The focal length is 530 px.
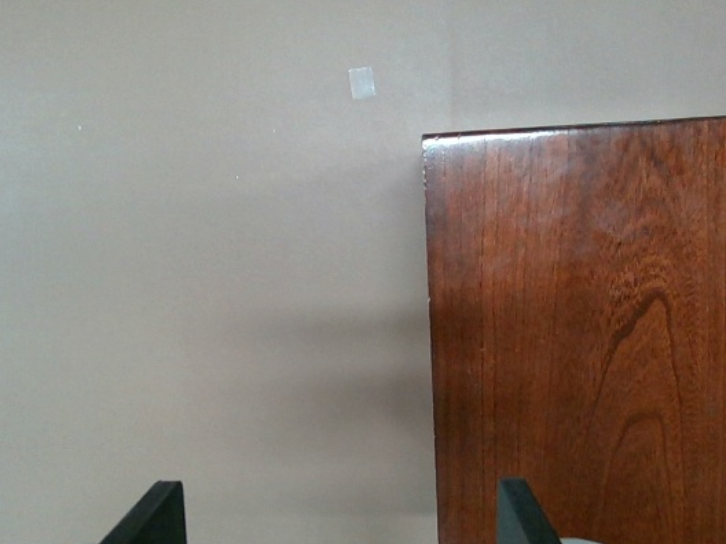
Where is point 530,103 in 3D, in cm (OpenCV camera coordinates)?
(17.1, -17.1, 54.6)

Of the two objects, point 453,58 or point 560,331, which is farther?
point 453,58

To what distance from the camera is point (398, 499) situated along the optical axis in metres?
0.624

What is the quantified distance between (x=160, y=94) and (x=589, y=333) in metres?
0.491

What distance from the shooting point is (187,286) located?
0.612m

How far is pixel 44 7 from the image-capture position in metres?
0.581

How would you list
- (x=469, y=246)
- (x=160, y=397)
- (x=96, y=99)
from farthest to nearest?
1. (x=160, y=397)
2. (x=96, y=99)
3. (x=469, y=246)

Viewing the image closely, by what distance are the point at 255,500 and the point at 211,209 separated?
35.6cm

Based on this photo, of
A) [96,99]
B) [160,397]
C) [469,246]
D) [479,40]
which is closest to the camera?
[469,246]

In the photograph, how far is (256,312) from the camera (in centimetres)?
60.8

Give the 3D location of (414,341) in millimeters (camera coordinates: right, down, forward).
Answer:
(58, 78, 594)

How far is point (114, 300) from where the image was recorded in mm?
624

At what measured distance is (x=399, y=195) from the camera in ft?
1.880

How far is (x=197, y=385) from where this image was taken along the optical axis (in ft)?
2.063

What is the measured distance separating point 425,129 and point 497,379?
0.292m

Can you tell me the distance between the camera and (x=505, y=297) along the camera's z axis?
37.0 centimetres

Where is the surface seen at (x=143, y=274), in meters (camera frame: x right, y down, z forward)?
(-0.250, 0.003, 0.615)

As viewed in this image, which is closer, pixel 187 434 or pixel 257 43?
pixel 257 43

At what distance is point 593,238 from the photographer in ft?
1.175

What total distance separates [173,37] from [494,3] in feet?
1.085

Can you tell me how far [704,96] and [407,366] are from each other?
1.347 feet

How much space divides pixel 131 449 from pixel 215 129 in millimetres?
399
